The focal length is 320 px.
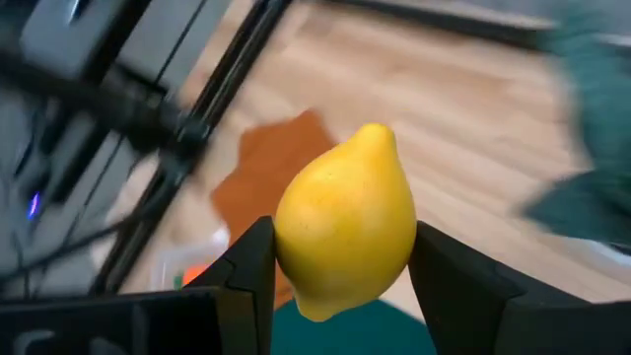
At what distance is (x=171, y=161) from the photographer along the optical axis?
63.7 centimetres

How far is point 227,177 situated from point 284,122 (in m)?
0.134

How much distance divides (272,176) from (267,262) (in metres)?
0.430

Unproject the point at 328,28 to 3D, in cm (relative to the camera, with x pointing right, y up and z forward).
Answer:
(2.8, 26.4, 55.4)

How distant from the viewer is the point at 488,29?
396 millimetres

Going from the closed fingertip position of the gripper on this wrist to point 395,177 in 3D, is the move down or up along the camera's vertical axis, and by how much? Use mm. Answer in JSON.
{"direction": "up", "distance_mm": 19}

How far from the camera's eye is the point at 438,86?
0.425 metres

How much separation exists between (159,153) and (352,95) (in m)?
0.387

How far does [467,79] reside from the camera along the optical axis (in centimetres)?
40.7

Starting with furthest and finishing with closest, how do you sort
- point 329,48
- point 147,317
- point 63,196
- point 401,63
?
point 63,196 → point 329,48 → point 401,63 → point 147,317

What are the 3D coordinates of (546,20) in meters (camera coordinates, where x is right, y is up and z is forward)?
(0.276, 0.188, 0.374)

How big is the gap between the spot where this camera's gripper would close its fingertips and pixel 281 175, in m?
0.399

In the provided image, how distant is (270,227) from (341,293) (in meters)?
0.029

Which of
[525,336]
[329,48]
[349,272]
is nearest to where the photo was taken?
[525,336]

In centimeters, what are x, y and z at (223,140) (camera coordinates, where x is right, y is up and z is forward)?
(-17.3, 7.6, 62.0)

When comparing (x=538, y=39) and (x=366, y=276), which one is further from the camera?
(x=538, y=39)

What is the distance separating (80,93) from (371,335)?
0.533m

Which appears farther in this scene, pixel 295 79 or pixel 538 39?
pixel 295 79

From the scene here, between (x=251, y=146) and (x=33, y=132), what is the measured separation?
31.39 inches

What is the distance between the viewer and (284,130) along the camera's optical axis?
52.1 centimetres

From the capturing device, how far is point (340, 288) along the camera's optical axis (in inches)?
3.45

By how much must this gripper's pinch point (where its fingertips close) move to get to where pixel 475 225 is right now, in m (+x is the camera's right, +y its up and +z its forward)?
(0.173, -0.033, 0.251)

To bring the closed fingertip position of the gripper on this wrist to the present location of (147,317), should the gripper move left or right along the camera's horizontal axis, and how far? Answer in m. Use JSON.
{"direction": "left", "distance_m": 0.029}

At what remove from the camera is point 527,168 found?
0.348 metres

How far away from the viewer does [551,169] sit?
13.25 inches

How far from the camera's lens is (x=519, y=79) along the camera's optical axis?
1.232 ft

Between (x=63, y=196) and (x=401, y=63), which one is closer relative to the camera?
(x=401, y=63)
